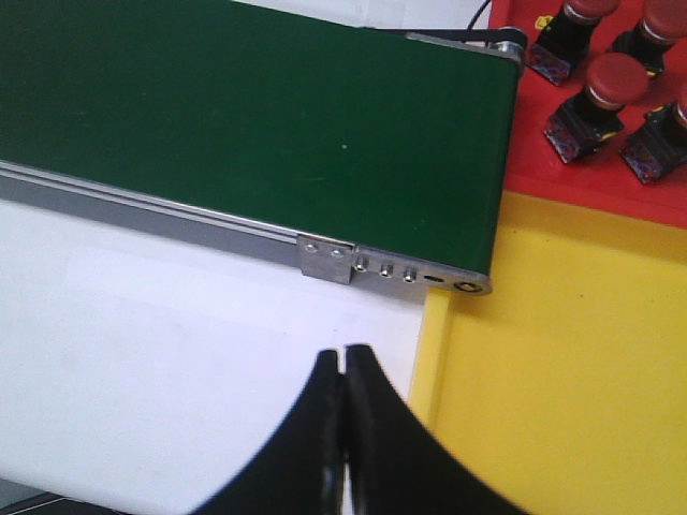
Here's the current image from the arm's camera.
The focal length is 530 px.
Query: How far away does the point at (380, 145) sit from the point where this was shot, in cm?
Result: approximately 32.0 cm
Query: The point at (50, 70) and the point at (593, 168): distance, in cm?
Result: approximately 37.6 cm
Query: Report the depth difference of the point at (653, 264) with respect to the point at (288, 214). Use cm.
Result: approximately 6.6 cm
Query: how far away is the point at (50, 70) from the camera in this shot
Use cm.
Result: approximately 33.3 cm
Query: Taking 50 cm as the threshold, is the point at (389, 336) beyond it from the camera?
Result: no
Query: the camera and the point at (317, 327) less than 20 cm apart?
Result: no
